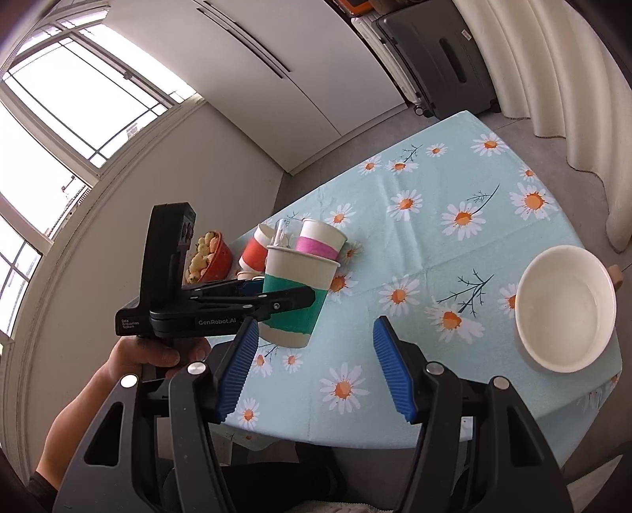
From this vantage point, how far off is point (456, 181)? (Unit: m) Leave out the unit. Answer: 0.296
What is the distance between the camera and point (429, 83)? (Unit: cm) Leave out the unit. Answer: 73.8
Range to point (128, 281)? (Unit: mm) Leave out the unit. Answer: 682
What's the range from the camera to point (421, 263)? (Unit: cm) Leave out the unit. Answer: 28.2
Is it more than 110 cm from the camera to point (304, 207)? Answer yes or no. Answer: No.
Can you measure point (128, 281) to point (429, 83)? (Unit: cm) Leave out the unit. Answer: 142.8
